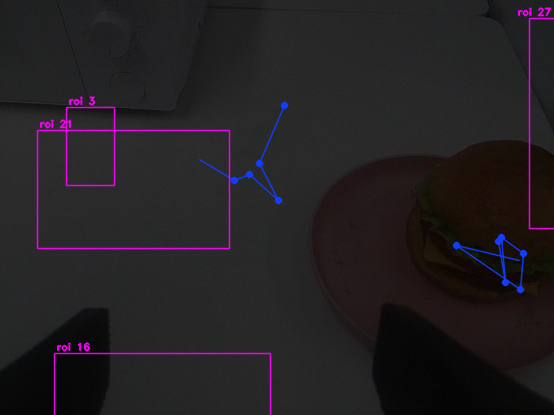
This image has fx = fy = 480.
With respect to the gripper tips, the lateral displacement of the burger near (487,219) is 6.6 inches right.
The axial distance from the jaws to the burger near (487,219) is 7.9 inches.
